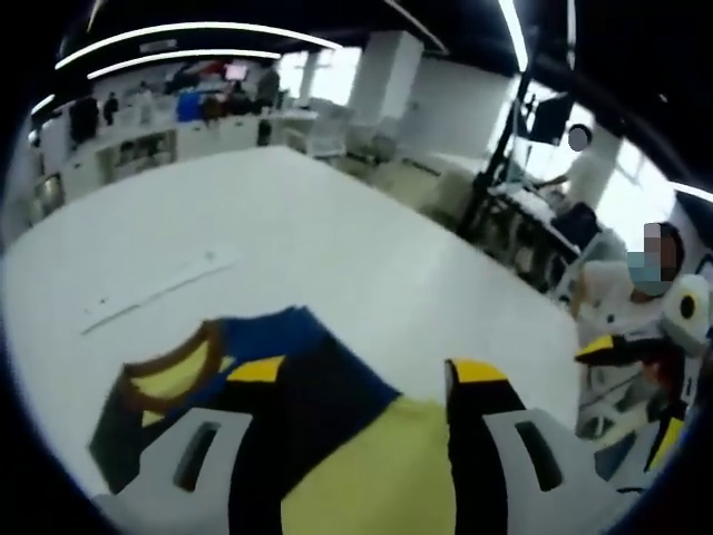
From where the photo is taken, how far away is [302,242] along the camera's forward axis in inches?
15.30

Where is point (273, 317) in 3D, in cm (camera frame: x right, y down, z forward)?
(-10.6, 6.4, 25.4)

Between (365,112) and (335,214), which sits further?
(365,112)

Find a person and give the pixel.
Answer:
(651, 279)

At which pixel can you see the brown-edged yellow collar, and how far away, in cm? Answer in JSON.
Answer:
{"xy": [178, 372], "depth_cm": 16.1}

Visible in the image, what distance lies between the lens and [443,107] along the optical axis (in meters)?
3.766

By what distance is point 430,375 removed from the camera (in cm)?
24.5

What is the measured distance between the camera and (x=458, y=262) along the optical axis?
0.458m

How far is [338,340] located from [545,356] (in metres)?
0.351

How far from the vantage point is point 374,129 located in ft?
10.050

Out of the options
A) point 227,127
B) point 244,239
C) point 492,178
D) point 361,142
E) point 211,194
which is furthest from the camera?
point 361,142

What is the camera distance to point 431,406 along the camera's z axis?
0.678 ft

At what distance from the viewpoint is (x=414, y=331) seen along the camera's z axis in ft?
0.967

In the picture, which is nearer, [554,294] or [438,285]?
[438,285]

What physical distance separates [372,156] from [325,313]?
3253mm

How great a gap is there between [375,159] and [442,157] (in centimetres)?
156.7

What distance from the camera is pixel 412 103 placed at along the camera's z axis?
13.223 feet

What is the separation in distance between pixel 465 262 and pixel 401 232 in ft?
0.490

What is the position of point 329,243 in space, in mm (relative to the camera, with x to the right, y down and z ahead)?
(-62, -30, 402)
